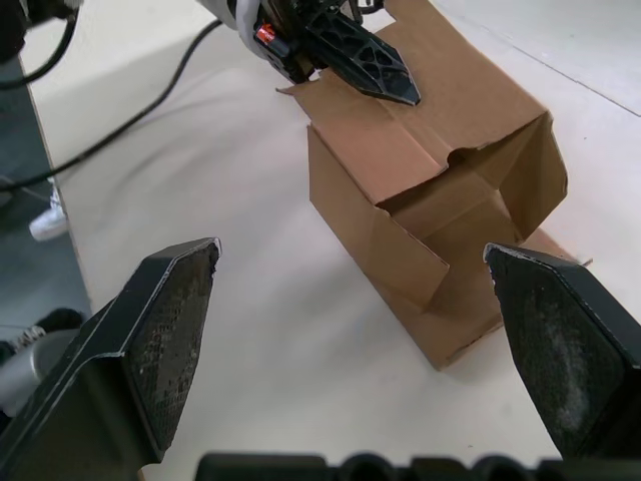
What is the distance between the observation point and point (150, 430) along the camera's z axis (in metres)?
0.065

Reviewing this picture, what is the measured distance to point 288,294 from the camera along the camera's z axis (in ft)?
0.747

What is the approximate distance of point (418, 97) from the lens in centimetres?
18.5

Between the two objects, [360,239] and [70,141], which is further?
[70,141]

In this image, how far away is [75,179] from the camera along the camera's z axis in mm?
295

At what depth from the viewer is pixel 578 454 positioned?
0.066 m

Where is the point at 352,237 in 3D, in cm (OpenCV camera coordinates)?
(1.5, -0.1, 22.0)

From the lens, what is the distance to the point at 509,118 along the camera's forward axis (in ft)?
0.582

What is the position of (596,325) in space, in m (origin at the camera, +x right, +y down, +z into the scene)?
(0.044, 0.014, 0.063)

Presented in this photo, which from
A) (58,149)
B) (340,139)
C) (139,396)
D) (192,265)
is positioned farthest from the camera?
(58,149)

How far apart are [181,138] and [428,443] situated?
0.267m

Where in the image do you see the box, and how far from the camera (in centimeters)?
(431, 161), 17.2 centimeters

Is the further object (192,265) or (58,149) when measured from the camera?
(58,149)

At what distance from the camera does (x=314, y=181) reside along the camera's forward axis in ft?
0.748

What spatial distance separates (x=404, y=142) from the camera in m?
0.178

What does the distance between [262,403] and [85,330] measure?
14.6 cm

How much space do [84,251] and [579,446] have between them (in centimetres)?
28.3
